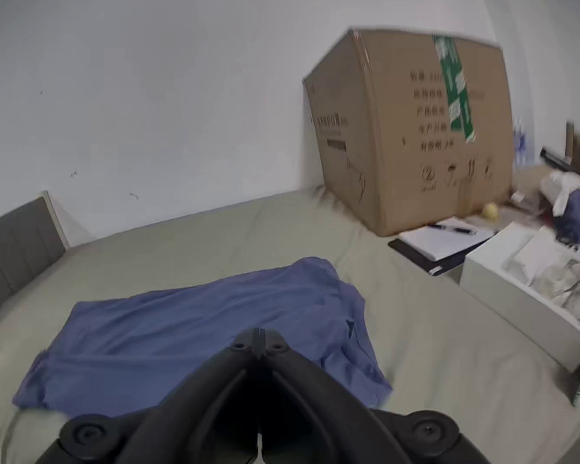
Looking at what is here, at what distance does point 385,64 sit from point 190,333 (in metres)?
0.68

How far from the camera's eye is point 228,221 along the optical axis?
91.4cm

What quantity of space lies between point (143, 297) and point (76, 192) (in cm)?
100.8

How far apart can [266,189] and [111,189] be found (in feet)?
2.63

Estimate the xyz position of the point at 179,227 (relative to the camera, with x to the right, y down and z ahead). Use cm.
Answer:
(-46.4, -2.0, 97.1)

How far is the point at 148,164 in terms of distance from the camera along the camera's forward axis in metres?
1.02

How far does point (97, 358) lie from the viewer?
1.066 ft

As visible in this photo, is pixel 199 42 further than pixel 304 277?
Yes

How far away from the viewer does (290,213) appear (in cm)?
87.7

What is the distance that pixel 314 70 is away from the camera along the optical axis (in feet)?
2.53

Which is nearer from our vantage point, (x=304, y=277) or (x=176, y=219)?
(x=304, y=277)

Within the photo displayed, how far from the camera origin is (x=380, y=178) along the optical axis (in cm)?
55.7

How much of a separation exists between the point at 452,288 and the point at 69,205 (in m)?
1.67

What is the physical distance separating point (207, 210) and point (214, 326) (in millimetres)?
827

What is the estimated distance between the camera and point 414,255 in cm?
50.1

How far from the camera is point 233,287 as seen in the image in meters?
0.51

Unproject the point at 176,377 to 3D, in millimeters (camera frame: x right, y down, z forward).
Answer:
(-162, 220, 300)

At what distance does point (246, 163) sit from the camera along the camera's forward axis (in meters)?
1.09

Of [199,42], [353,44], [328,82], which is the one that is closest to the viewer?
[353,44]

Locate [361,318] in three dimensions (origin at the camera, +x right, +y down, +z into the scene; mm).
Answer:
(116, 136, 368)

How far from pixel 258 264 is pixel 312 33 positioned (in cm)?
105.5

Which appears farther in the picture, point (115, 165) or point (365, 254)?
point (115, 165)

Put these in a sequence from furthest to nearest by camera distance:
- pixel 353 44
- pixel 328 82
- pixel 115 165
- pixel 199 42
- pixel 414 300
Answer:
pixel 115 165, pixel 199 42, pixel 328 82, pixel 353 44, pixel 414 300
